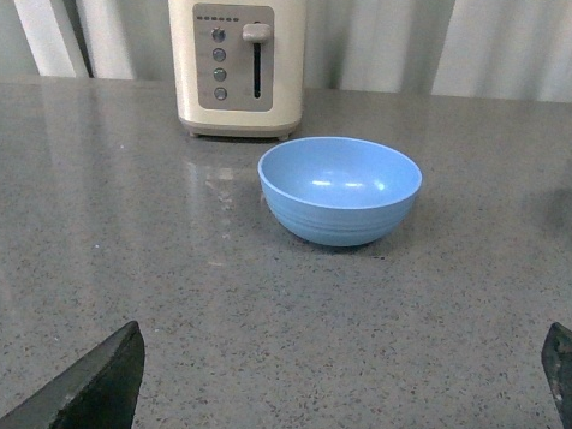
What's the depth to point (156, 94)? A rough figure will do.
0.76 m
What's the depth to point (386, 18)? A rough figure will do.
0.74 m
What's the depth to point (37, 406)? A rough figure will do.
0.07 m
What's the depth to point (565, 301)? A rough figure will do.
0.34 m
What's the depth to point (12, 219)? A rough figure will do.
0.42 m
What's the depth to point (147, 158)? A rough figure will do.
0.55 m
